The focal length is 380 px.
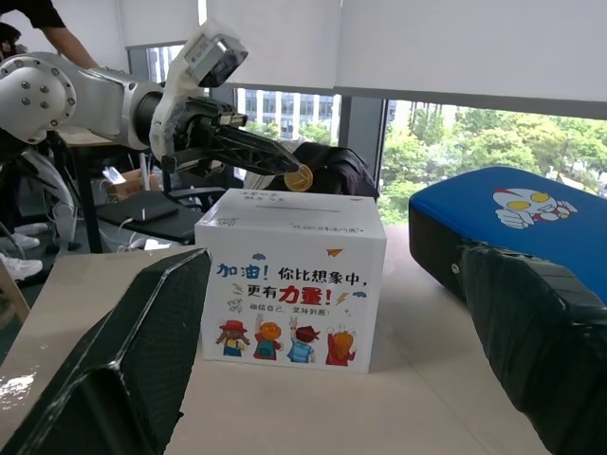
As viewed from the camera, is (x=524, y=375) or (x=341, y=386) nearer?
(x=524, y=375)

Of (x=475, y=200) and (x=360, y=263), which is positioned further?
(x=475, y=200)

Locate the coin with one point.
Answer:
[301, 176]

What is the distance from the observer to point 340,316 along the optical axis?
0.340 meters

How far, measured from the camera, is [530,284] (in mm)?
73

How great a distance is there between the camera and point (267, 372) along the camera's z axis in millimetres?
342

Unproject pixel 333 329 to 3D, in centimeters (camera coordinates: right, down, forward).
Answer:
(3.4, 9.3, 34.4)

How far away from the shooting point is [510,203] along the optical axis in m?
0.442

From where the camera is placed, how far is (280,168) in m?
0.342

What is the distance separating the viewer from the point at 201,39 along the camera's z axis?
0.278 metres

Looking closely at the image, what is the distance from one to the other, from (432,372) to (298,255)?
169 mm

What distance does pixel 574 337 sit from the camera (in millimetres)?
61

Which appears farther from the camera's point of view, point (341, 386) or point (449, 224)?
point (449, 224)

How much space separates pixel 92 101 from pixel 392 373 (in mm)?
355

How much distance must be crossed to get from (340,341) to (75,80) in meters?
0.320

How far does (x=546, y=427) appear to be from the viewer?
6.8cm

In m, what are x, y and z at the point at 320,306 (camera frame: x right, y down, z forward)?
(0.021, 0.071, 0.339)

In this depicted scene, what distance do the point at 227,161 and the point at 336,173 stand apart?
2.354 ft
